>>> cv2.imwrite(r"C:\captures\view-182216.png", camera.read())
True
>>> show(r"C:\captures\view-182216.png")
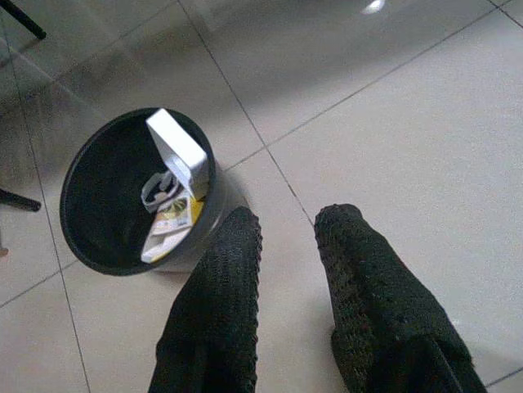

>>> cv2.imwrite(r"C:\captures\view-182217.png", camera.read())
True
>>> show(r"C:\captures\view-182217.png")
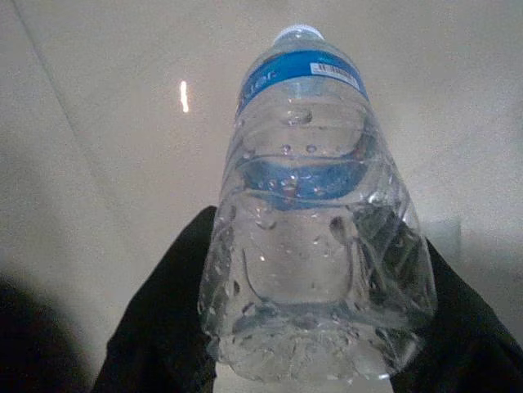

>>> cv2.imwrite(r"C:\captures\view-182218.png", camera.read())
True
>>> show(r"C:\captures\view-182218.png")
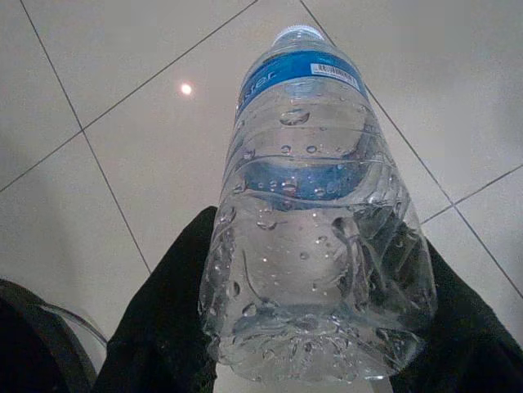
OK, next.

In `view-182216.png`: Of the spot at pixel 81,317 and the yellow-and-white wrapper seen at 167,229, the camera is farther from the spot at pixel 81,317.
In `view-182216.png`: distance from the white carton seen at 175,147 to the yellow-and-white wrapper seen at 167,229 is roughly 14.1 centimeters
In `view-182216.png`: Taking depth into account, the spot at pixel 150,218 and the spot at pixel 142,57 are 50.7 centimeters apart.
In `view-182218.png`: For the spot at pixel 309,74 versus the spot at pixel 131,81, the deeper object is the spot at pixel 131,81.
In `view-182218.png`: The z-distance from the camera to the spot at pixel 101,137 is 74.8 centimeters.
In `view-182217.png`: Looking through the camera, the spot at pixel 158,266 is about 7.7 centimeters away.
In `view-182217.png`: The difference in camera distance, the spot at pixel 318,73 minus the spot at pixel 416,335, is 6.8 centimeters.
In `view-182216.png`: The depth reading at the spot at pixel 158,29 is 91.7 centimeters.
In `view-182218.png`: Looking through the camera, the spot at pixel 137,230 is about 70.1 centimeters away.
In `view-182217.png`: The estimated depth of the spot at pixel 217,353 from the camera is 7.2 centimeters.
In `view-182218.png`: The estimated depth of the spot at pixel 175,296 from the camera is 6.6 centimeters.
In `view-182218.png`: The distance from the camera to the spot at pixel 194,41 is 71.6 centimeters.
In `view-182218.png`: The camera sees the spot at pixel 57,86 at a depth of 80.3 centimeters.
